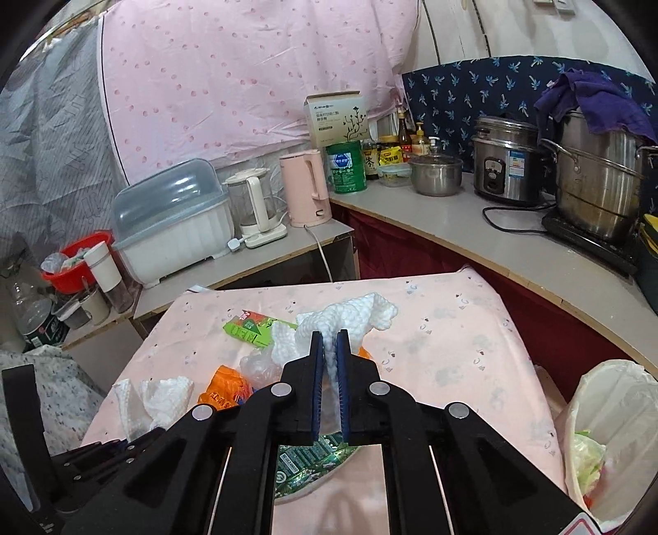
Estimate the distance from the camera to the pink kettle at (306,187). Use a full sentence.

The pink kettle at (306,187) is at a depth of 75.9 centimeters.

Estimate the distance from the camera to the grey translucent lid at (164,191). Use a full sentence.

The grey translucent lid at (164,191) is at a depth of 61.4 centimeters.

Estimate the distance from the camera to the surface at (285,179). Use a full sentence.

The surface at (285,179) is at a depth of 77.1 centimeters.

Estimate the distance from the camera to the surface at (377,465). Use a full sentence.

The surface at (377,465) is at a depth of 19.8 centimeters.

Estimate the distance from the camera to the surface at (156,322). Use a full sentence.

The surface at (156,322) is at a depth of 57.1 centimeters.

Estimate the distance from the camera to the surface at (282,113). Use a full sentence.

The surface at (282,113) is at a depth of 81.2 centimeters.

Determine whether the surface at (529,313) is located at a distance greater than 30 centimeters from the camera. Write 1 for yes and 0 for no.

1

